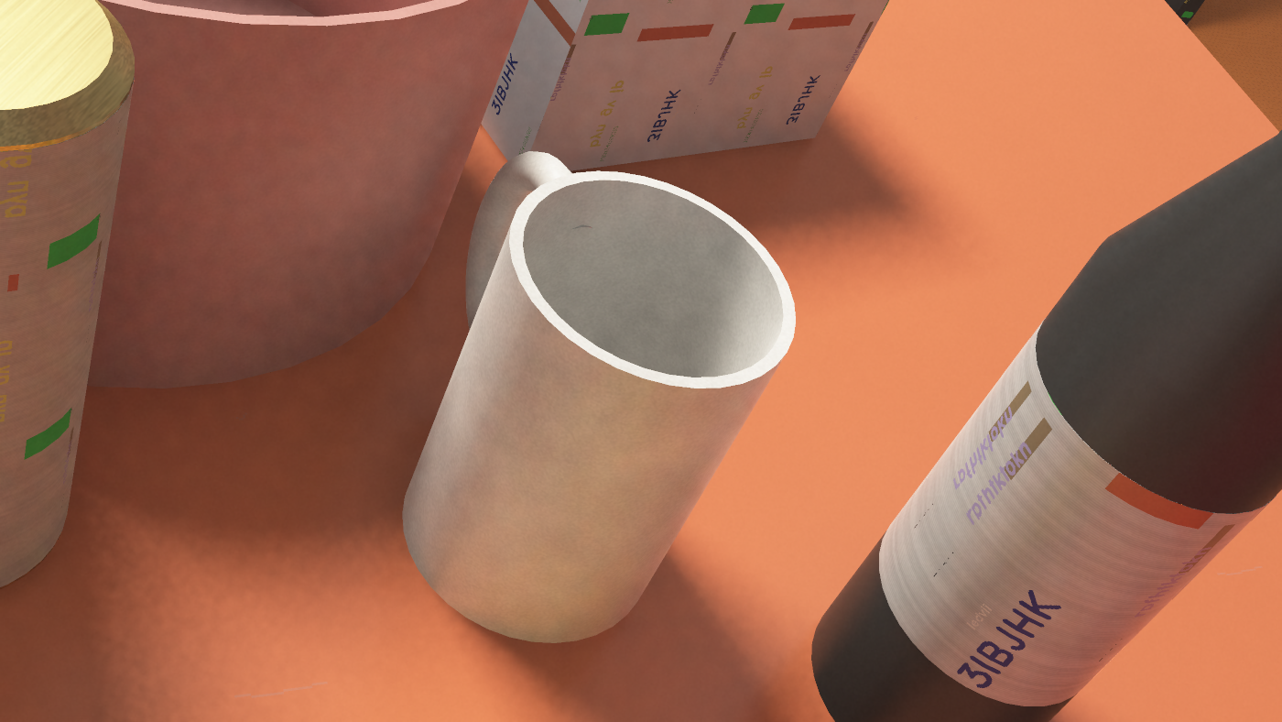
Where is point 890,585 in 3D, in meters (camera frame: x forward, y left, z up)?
(0.366, -0.060, -0.053)

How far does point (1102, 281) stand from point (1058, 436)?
33 mm

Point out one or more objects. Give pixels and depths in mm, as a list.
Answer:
- mug (573,424): 321 mm

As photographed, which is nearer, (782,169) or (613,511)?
(613,511)

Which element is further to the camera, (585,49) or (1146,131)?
(1146,131)

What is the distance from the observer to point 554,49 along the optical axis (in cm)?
46.5

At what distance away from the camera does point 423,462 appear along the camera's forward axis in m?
0.371

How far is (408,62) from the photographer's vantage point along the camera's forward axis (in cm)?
34.3

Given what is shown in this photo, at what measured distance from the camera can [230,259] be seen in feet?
1.181

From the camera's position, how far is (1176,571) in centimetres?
32.5

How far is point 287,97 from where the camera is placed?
329 millimetres

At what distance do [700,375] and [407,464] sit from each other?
82mm

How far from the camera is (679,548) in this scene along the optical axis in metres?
0.410

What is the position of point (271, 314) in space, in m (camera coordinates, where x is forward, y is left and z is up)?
(0.383, 0.092, 0.012)

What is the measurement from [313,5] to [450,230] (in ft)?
0.333

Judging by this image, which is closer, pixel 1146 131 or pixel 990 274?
pixel 990 274

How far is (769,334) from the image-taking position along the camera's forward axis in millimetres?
344

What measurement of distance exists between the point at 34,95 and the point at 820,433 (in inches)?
10.65
